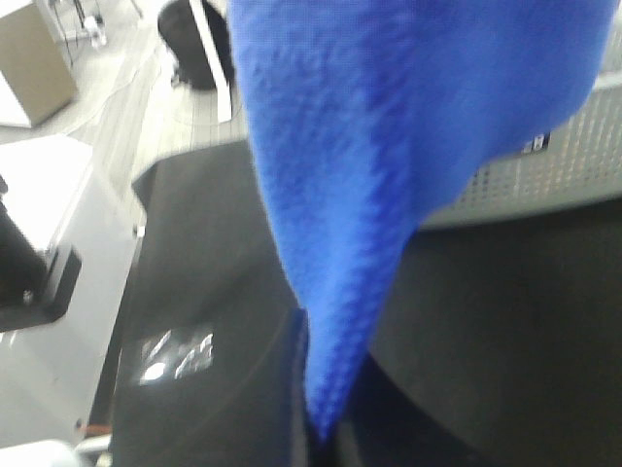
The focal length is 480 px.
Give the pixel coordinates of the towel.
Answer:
(389, 147)

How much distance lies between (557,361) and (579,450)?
0.204 feet

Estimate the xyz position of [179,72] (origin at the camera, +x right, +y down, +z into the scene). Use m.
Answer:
(-0.544, -0.594, 2.015)

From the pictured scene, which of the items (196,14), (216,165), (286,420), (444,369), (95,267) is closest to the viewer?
(286,420)

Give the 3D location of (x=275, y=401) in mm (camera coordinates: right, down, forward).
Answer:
(-6, 29, 77)

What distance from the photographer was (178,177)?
0.59 m

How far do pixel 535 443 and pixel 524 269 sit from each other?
0.465ft

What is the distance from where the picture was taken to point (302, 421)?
0.07 metres

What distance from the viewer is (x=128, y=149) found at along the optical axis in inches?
70.59

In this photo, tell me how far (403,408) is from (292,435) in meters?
0.02

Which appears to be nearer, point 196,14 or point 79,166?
point 79,166

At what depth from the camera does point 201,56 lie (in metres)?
1.87

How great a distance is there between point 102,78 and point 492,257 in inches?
87.43

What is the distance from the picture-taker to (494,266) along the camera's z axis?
1.363 feet

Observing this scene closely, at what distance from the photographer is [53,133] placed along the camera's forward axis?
1.97 metres

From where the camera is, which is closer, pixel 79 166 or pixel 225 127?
pixel 79 166

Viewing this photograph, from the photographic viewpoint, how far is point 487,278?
0.41 metres

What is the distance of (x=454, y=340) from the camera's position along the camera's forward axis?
37.6 centimetres
